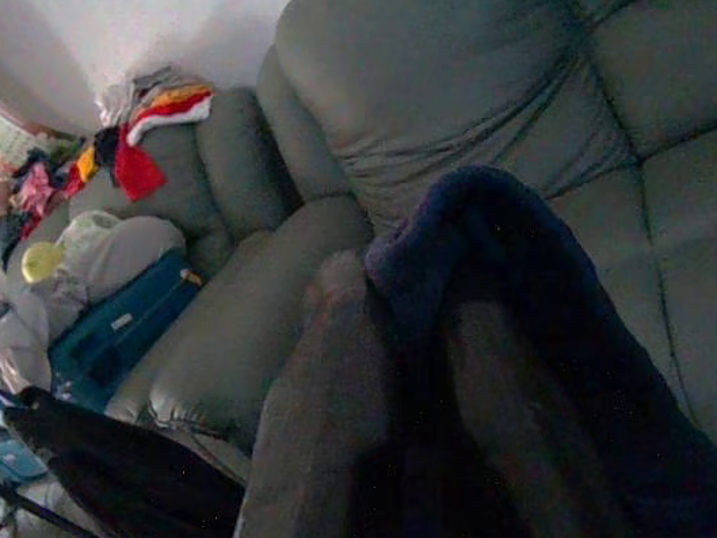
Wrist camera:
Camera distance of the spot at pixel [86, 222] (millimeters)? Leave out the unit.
1052
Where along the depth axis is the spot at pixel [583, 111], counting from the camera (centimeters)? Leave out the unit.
79.4
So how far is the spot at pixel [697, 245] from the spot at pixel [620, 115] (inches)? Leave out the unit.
12.2
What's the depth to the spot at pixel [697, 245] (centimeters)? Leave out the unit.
54.8
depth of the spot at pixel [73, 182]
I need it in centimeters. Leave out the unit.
129.1
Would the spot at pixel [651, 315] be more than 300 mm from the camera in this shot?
yes
